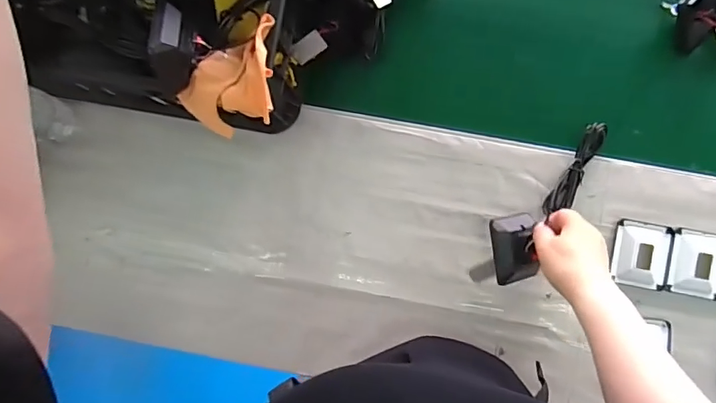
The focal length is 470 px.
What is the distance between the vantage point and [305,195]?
0.614 m

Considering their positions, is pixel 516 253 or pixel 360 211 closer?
pixel 516 253

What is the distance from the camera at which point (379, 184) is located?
606 millimetres

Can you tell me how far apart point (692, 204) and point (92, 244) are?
763 millimetres

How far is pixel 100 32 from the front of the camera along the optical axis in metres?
0.504

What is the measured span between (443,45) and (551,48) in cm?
14.6

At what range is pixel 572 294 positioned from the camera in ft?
1.313

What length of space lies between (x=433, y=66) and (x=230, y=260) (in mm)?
384

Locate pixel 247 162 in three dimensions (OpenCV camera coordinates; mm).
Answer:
(-139, -49, 614)

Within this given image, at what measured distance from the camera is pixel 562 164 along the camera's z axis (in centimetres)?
56.1

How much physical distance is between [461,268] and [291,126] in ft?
0.926

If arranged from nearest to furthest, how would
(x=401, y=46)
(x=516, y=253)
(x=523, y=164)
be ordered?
(x=516, y=253)
(x=523, y=164)
(x=401, y=46)

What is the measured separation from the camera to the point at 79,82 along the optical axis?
521 millimetres

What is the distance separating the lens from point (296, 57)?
1.999 ft

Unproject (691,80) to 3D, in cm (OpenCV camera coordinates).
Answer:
(42.8, -15.5, 57.7)

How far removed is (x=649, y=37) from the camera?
1.960 ft

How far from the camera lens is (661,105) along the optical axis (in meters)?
0.586

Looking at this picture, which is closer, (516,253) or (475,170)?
(516,253)

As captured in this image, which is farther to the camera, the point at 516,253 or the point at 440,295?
the point at 440,295

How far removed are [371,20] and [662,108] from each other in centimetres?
39.3

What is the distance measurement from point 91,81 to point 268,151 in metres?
0.199

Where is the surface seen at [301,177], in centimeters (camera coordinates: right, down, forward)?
(-7.2, -3.0, 61.6)

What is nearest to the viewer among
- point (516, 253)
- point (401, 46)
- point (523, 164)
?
point (516, 253)
